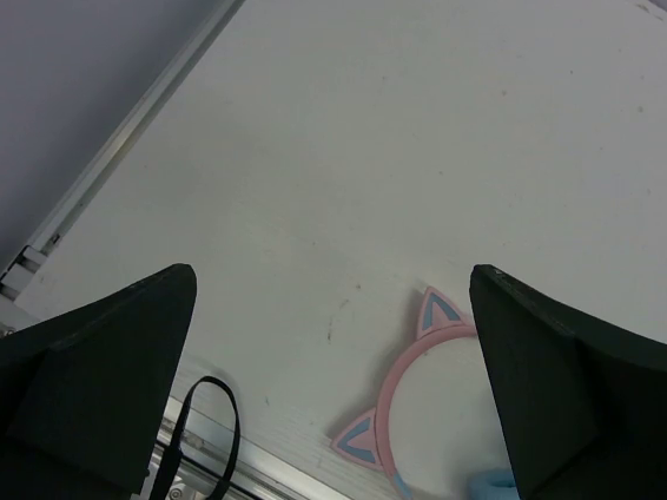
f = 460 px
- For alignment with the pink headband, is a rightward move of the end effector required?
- Yes.
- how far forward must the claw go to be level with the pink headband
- It's 2.8cm.
